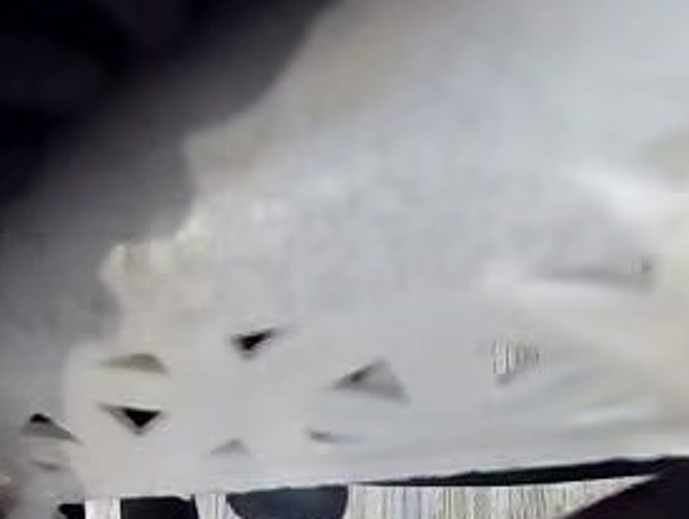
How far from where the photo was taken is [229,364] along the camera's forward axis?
0.069 metres

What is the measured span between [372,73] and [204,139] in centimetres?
1.2

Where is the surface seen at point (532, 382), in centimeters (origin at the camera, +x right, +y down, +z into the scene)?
(1.6, 1.1, 6.7)

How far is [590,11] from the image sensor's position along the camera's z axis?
5.1 cm

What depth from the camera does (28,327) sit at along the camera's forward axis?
68 millimetres

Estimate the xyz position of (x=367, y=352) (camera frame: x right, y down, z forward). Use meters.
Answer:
(0.002, 0.008, 0.066)

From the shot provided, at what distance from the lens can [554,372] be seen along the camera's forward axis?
0.066 metres

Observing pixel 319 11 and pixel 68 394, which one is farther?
pixel 68 394

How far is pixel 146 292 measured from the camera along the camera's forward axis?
2.51 inches

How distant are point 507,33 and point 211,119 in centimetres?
2.0

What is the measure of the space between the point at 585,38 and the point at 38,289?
4.5cm

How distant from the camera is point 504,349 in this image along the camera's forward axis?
0.210ft

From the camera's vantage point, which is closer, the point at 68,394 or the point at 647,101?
the point at 647,101

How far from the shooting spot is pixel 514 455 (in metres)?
0.074

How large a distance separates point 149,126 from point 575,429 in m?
0.045

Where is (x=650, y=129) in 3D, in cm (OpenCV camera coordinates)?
(1.8, -0.7, 5.3)

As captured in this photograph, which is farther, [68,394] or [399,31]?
[68,394]

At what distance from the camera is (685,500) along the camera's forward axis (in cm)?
7.8

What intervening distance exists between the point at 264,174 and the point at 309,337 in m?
0.016

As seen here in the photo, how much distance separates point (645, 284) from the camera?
58 millimetres
